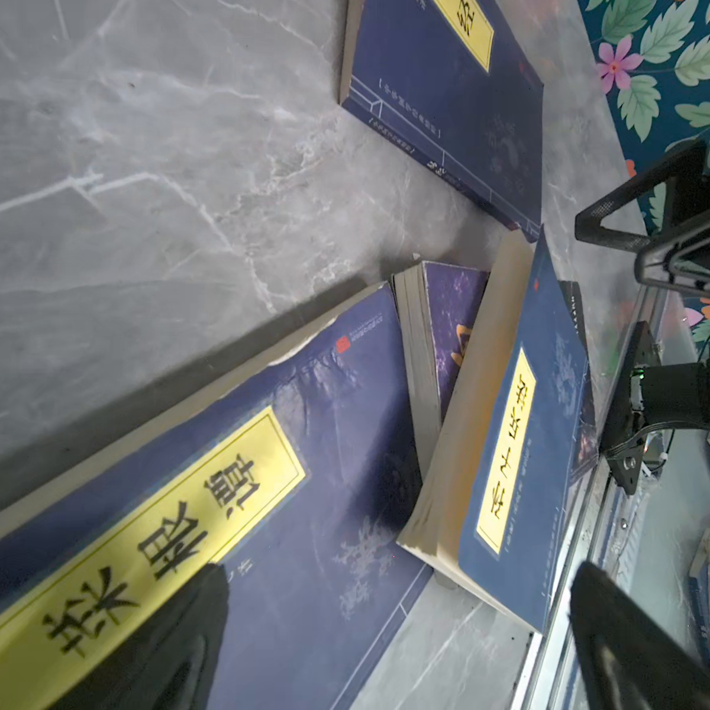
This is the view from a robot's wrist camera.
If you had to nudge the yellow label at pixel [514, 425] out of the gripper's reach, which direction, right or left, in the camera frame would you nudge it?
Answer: right
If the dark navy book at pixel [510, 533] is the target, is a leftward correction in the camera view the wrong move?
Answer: yes
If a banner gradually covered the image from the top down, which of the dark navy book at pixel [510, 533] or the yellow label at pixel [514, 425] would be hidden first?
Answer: the yellow label
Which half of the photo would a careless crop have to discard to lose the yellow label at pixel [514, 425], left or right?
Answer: right
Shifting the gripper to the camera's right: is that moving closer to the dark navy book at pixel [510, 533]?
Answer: yes
